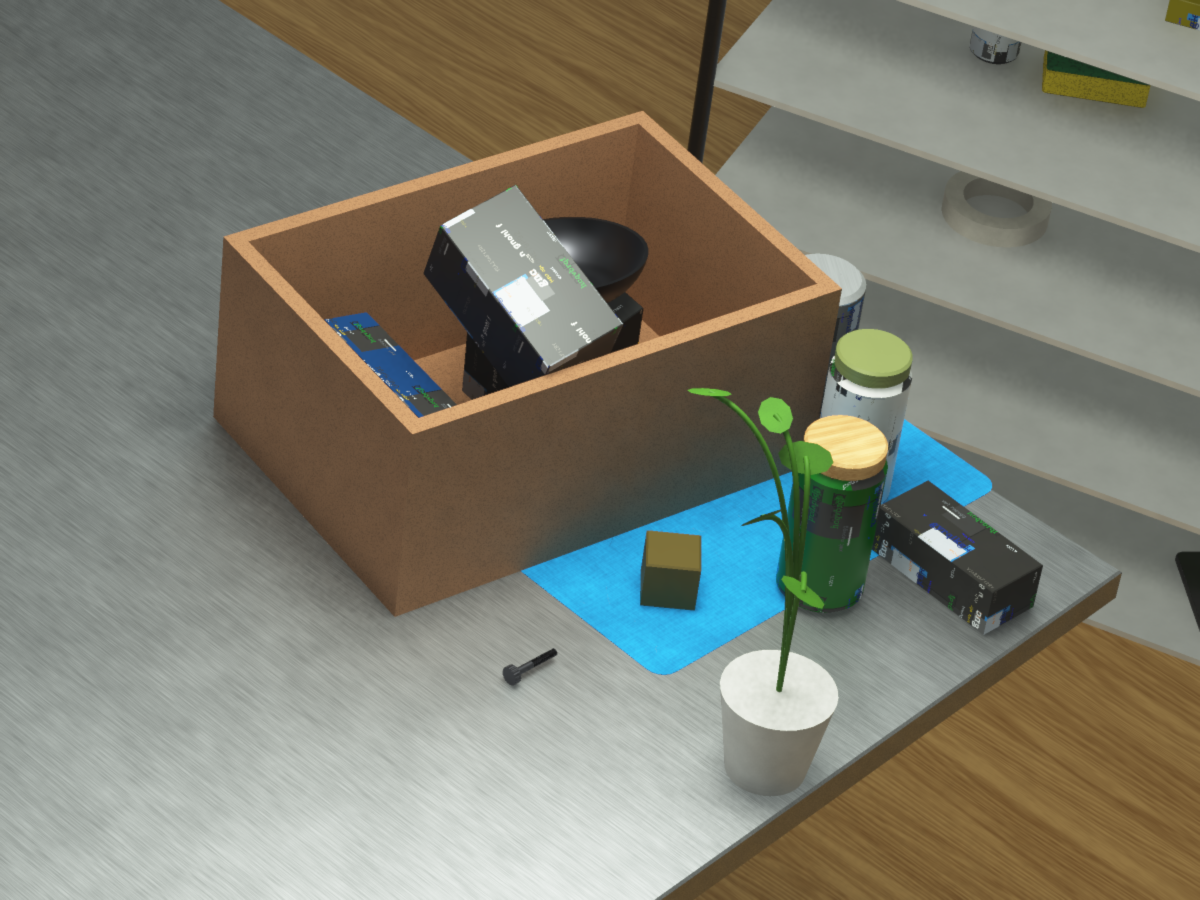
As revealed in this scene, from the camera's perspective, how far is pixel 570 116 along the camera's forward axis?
15.894ft

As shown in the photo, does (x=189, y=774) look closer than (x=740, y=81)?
Yes

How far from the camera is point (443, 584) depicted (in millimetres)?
2819

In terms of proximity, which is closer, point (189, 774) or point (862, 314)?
point (189, 774)

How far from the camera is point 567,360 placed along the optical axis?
2.777 meters

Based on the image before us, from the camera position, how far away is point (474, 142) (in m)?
4.777

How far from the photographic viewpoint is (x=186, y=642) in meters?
2.764

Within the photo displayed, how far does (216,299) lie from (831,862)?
42.67 inches

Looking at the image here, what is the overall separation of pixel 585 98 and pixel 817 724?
231.6cm

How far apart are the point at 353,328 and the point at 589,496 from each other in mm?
221

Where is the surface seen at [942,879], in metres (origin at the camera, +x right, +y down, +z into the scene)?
(0.341, 0.427, 3.859)

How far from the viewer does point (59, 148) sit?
3.219m

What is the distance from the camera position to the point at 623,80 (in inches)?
193.73

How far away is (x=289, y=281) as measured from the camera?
2.908m

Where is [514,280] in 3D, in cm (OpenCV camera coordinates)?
(-6.1, -12.2, 278.7)

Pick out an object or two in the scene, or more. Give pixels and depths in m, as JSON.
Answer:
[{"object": "cube", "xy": [670, 570], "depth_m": 2.823}]

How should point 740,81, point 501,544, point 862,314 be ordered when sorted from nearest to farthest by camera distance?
point 501,544 < point 740,81 < point 862,314

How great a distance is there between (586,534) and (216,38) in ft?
2.368
